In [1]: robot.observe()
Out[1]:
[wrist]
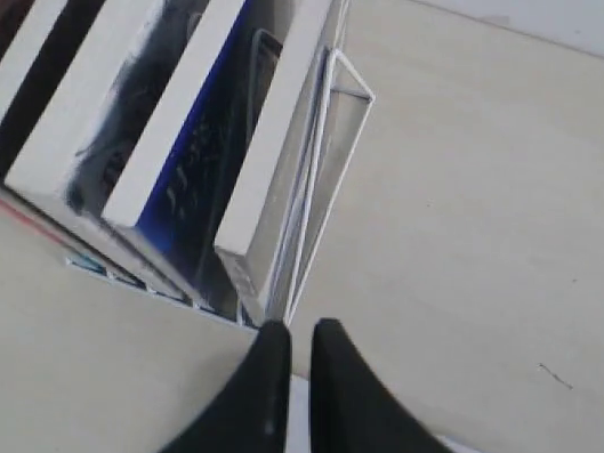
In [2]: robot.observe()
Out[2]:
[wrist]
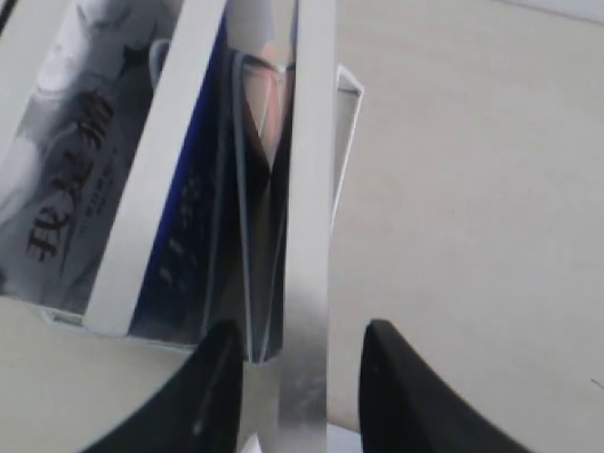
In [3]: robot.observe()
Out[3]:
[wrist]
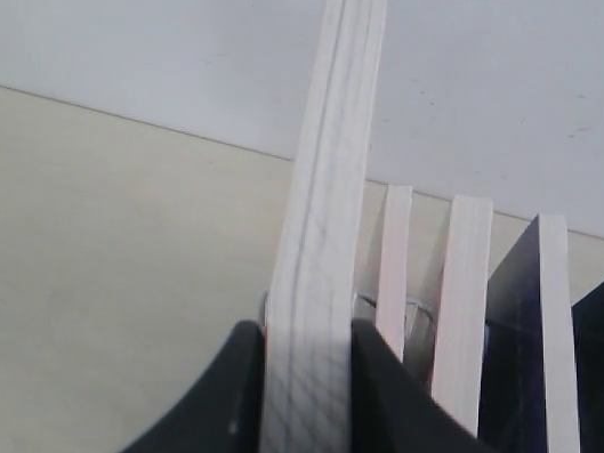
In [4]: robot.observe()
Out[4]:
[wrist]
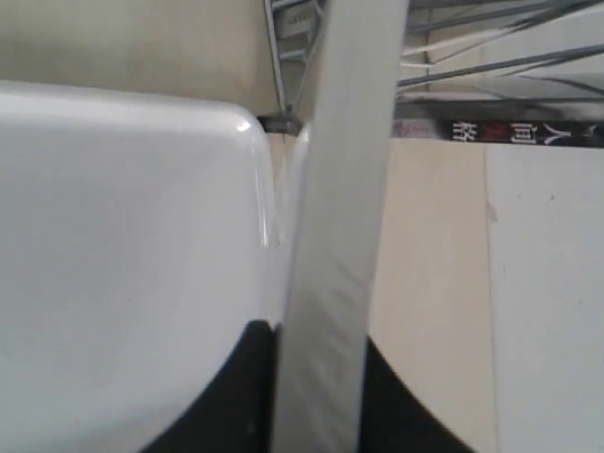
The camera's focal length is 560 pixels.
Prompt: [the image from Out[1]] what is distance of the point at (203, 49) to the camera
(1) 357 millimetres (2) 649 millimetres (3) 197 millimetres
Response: (3)

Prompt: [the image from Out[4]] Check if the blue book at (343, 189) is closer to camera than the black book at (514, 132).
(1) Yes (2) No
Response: (1)

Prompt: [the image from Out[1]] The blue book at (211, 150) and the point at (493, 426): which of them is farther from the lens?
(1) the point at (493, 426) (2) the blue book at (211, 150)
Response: (1)

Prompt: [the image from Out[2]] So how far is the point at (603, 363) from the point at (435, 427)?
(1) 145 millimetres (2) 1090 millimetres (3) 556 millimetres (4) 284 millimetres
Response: (4)

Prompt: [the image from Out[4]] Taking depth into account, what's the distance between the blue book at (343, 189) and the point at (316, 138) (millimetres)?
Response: 8 millimetres.

